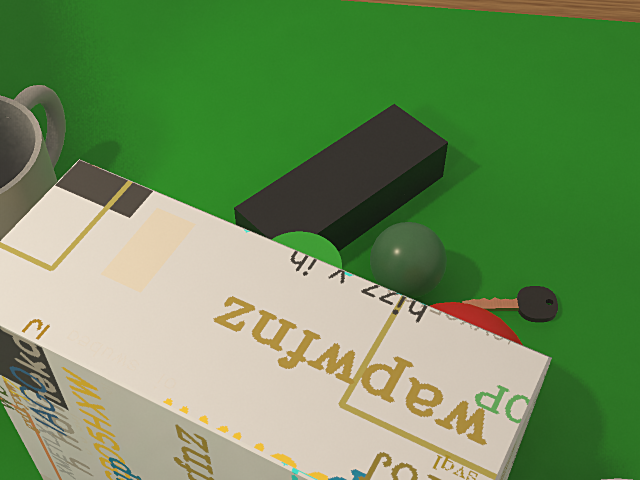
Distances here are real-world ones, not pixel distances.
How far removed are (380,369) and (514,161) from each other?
1.108 feet

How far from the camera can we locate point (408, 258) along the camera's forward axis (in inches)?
18.15

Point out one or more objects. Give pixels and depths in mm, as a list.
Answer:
- block (350, 182): 504 mm
- key (524, 304): 483 mm

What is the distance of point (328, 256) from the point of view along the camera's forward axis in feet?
1.058

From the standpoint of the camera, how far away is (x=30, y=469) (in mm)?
428

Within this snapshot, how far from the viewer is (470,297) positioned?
490 mm

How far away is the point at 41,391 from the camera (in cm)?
27.4

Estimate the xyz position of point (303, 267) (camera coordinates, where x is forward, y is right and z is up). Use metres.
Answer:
(0.262, -0.005, -0.008)

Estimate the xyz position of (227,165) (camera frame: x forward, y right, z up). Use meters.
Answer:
(0.551, -0.055, 0.044)

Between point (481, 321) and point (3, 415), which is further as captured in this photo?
point (3, 415)

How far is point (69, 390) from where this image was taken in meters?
0.261

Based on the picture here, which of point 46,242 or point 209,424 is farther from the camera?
point 46,242

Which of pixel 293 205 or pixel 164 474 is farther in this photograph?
pixel 293 205

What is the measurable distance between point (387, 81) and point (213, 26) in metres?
0.130

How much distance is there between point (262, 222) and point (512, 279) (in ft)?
0.452

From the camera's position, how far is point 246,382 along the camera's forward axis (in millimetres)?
239

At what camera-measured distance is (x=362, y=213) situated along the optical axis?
50.2 cm

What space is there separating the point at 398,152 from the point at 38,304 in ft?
0.977
